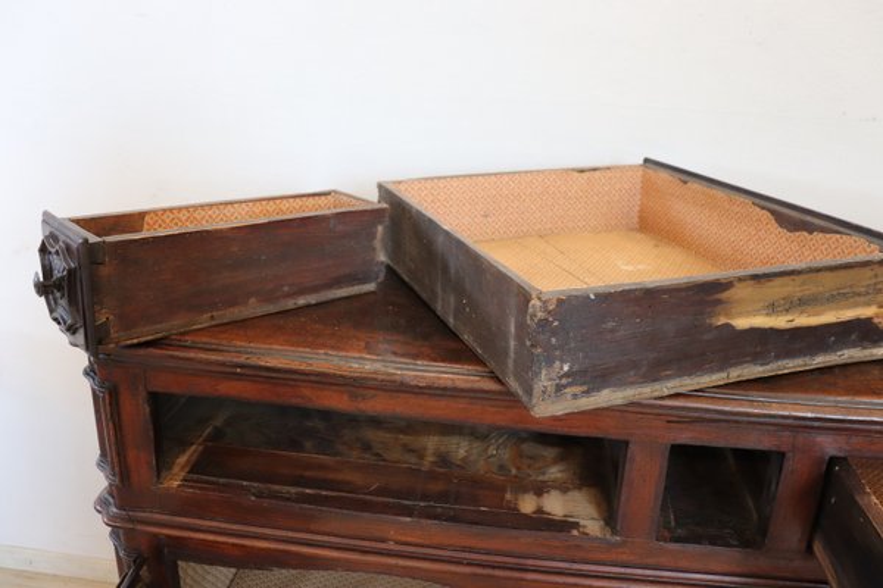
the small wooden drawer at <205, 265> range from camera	1.41 metres
